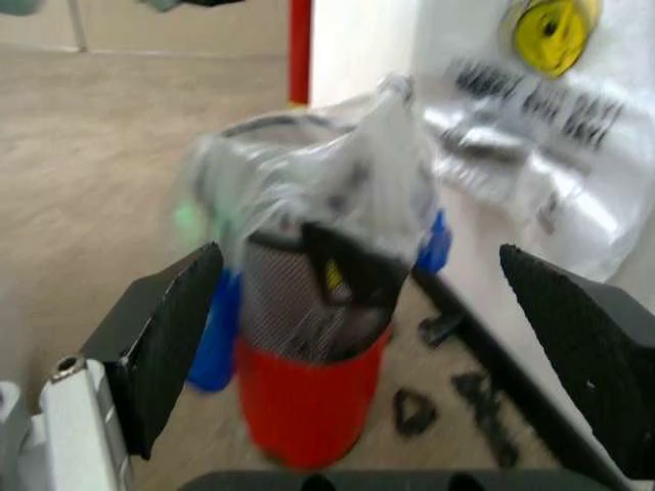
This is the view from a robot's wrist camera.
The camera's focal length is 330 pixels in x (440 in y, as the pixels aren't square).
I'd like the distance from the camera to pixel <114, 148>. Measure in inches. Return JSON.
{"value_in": 41.1}
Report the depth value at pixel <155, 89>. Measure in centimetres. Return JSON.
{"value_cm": 151.0}
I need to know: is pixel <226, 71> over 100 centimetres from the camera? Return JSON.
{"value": true}
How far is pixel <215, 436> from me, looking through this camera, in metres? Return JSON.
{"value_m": 0.433}
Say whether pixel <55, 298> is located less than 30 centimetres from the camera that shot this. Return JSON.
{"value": false}
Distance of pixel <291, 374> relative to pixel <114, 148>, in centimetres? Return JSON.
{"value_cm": 101.9}
